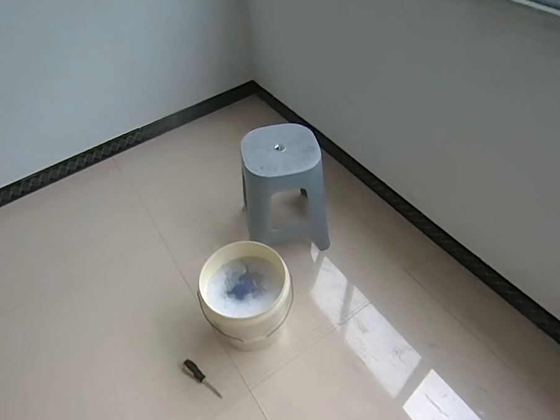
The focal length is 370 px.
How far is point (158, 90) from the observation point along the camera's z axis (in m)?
2.375

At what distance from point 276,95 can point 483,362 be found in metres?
1.950

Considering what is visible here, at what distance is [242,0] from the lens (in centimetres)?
226.7

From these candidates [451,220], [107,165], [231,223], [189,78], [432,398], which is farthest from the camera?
[189,78]

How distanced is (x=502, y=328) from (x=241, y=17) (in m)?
2.186

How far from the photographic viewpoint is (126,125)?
2356 mm

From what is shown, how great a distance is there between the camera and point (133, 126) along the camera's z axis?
7.721ft

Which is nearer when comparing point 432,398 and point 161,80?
point 432,398

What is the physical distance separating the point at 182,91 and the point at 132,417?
1.904 meters

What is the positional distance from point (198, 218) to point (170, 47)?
3.888 ft

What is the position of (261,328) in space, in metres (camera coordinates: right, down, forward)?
(-0.064, 0.402, 1.253)

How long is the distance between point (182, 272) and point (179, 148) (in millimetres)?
1037

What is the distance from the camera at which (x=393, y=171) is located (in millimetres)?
1749

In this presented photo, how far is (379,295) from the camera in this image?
165.9cm

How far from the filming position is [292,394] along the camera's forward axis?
4.185 ft

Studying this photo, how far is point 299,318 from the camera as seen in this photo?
145.9 centimetres

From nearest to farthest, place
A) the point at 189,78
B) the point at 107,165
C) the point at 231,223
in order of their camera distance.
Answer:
the point at 231,223
the point at 107,165
the point at 189,78

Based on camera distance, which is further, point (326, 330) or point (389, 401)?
point (326, 330)

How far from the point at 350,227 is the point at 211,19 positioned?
5.230 ft

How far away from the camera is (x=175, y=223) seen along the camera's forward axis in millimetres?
1867

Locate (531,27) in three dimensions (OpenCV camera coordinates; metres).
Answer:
(0.751, -0.544, 1.103)

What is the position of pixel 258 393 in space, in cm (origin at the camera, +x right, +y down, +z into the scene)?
(-7.4, 63.5, 127.8)

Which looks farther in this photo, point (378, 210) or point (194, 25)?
point (194, 25)
